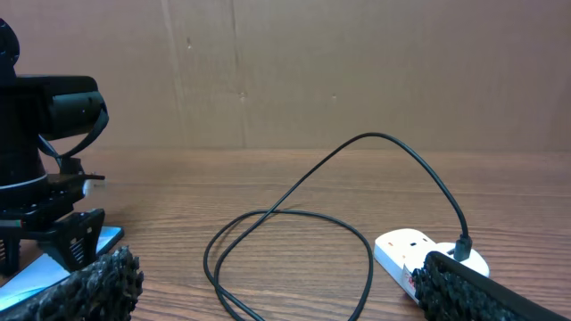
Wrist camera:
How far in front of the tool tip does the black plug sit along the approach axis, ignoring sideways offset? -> 0.125 m.
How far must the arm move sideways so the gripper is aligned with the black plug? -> 0.156 m to the right.
